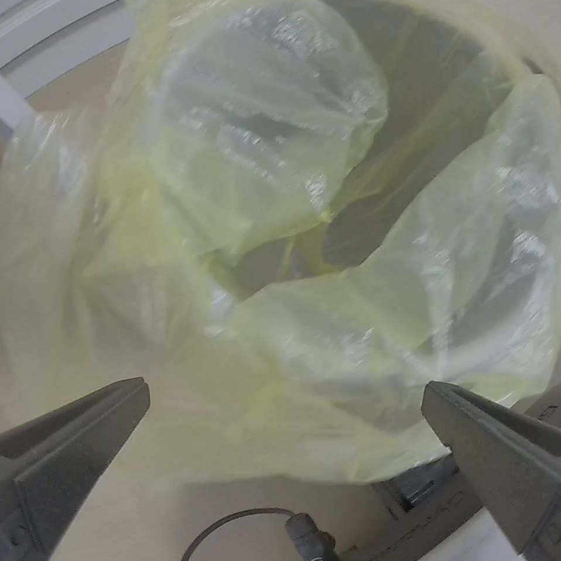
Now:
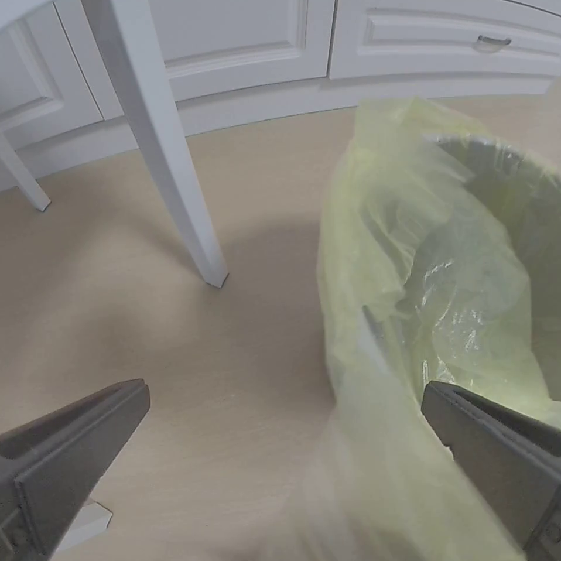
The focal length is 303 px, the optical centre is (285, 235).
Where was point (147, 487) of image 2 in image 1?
hidden
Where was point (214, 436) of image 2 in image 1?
[146, 359]
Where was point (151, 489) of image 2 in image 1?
hidden
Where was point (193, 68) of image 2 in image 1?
[44, 3]
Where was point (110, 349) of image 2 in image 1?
[37, 306]
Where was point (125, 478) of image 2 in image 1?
hidden
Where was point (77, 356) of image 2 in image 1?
[13, 323]
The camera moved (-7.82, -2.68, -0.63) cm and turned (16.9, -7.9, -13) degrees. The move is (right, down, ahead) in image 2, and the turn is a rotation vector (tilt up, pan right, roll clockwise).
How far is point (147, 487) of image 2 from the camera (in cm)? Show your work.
Match in image 1: hidden, so can't triangulate
Estimated depth ≈ 25.6 cm
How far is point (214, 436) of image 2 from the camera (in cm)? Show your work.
Match in image 1: (146, 359)
Lens distortion: too large to triangulate
Estimated depth ≈ 29.3 cm
